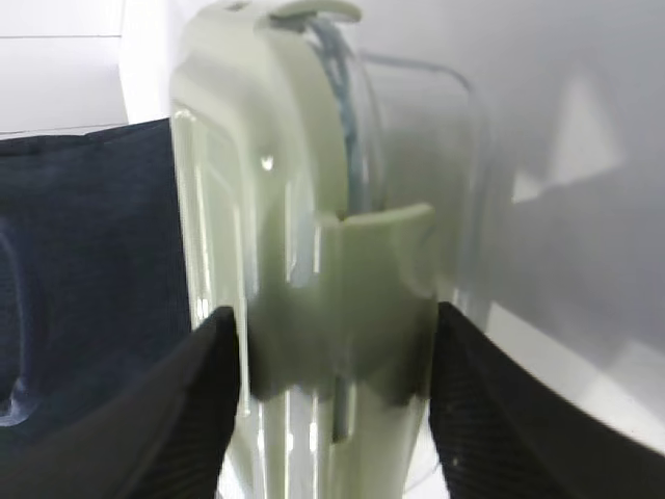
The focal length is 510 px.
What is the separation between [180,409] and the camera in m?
0.076

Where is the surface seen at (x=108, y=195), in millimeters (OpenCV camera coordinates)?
(-152, -23, 344)

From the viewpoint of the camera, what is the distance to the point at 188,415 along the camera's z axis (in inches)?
3.16

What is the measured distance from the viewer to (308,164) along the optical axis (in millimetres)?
90

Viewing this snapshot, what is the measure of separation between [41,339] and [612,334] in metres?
0.277

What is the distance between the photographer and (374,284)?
91 millimetres

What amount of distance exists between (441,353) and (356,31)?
0.117 m

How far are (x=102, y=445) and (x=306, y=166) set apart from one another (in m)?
0.052

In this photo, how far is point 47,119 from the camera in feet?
2.717

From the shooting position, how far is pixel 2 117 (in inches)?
31.16

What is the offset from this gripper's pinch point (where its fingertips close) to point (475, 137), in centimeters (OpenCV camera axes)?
(3.8, -5.0, 1.2)

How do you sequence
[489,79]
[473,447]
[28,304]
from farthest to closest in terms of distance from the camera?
[28,304] → [489,79] → [473,447]

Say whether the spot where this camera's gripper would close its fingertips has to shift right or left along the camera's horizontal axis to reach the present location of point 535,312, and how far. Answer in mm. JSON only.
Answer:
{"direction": "right", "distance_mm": 50}

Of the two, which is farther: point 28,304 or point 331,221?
point 28,304

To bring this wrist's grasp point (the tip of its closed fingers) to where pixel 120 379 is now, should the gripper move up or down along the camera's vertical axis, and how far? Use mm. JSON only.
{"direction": "down", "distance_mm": 69}

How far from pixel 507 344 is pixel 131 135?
1.056 feet

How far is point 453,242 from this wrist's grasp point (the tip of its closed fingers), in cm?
5.1

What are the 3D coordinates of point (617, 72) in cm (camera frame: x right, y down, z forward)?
(5.3, -2.9, 9.6)

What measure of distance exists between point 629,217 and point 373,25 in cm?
10.1

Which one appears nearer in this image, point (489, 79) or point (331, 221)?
point (331, 221)

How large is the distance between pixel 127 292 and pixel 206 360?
0.263m

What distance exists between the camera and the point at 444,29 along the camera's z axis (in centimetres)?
13.6

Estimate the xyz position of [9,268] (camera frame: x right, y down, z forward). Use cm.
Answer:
(-18.9, 2.2, 29.9)

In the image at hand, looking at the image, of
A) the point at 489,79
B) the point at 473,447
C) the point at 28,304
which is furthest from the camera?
the point at 28,304

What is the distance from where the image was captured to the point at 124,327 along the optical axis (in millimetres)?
325

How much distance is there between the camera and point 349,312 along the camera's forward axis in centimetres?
9.2

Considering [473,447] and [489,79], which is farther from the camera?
[489,79]
